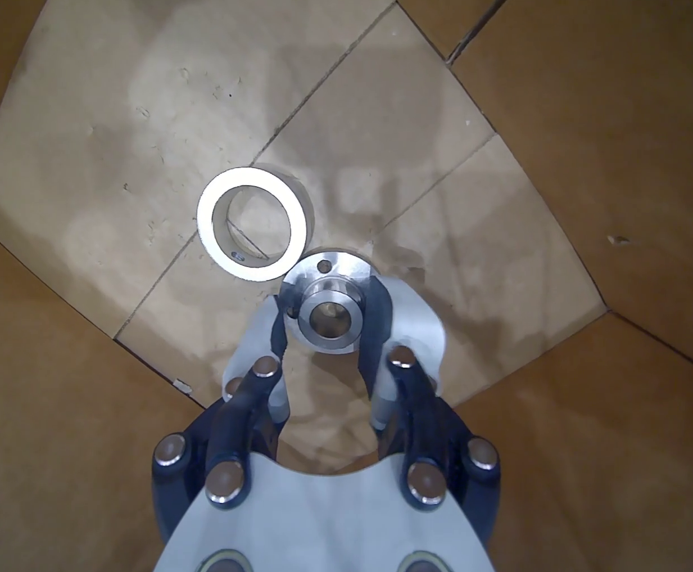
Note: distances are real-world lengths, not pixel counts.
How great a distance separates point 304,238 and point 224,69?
80 millimetres

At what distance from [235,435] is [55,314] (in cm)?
16.8

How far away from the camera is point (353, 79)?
111 mm

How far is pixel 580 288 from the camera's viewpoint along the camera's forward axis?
0.463ft

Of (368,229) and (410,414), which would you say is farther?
(368,229)

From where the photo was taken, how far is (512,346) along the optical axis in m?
0.158

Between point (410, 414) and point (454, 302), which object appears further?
point (454, 302)

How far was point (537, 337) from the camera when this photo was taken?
0.507 ft

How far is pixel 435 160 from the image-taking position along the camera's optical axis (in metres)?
0.122

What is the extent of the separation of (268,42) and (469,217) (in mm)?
117

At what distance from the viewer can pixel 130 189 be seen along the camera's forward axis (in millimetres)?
131

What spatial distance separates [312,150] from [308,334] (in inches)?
3.29

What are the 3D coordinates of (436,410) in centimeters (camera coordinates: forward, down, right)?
(7.6, 3.5, 2.4)

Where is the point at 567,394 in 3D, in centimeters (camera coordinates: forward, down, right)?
(13.0, 5.2, 10.5)

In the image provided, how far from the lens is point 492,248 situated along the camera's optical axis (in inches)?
5.36

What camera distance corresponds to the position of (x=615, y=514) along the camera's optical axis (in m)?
0.087

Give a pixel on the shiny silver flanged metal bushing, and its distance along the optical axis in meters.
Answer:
(351, 266), 0.132 meters

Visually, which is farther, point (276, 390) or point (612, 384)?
point (612, 384)
